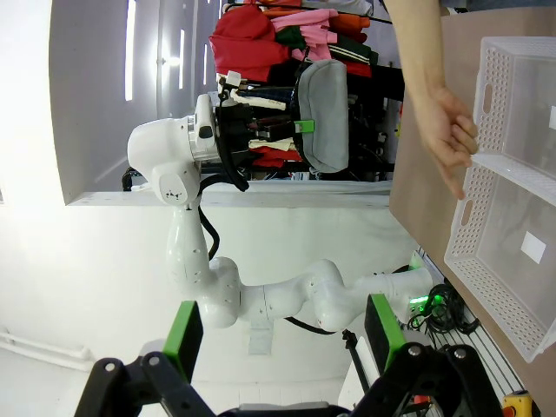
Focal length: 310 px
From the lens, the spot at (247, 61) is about 164 centimeters away.
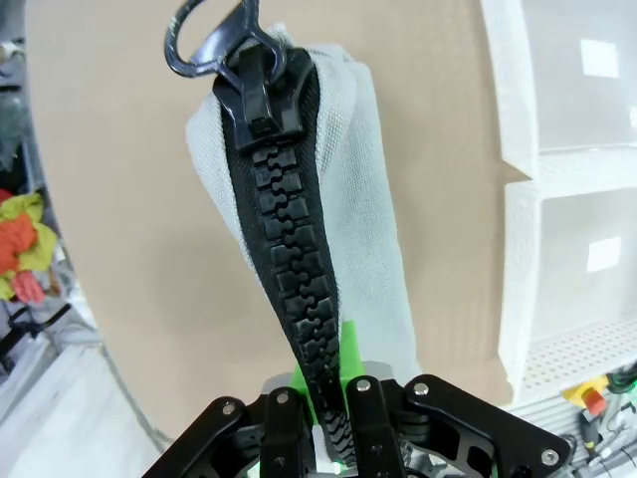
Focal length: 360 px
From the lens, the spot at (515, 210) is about 27 centimeters away.
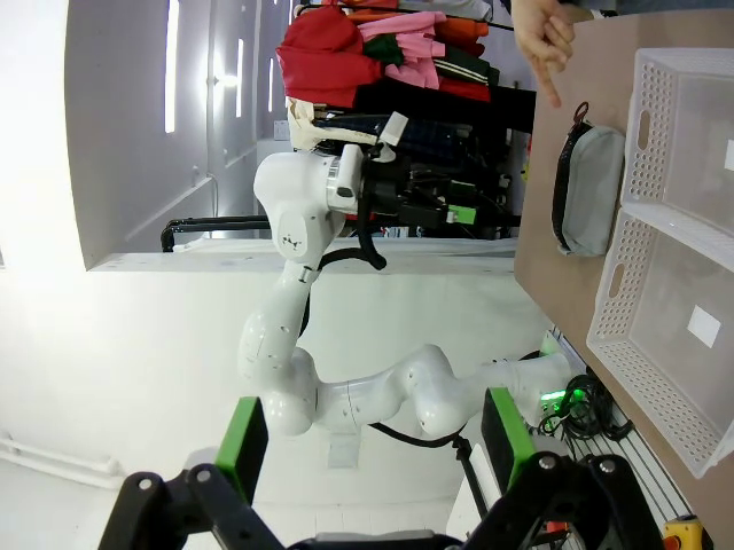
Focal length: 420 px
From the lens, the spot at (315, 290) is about 194 centimeters away.
